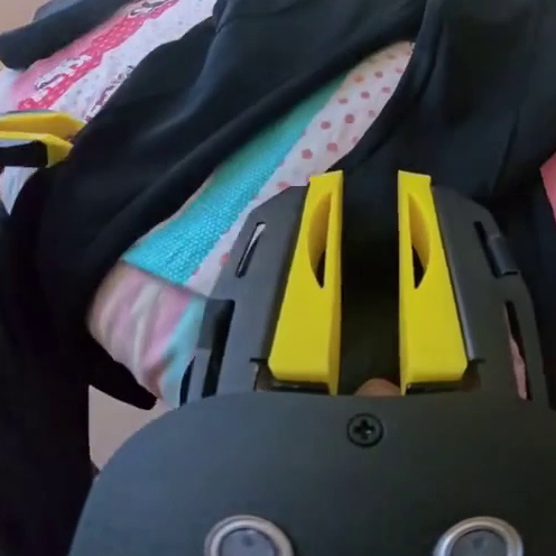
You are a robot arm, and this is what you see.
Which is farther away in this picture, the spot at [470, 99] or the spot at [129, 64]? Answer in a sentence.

I'd go with the spot at [129, 64].

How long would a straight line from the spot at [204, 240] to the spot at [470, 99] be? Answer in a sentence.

I'd say 0.217 m.

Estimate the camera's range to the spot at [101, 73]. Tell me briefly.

Around 0.315 m.

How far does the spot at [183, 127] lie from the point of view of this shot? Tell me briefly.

About 0.235 m from the camera.

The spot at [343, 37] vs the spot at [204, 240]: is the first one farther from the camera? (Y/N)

Y.

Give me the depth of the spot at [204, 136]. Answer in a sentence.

The depth is 0.231 m.

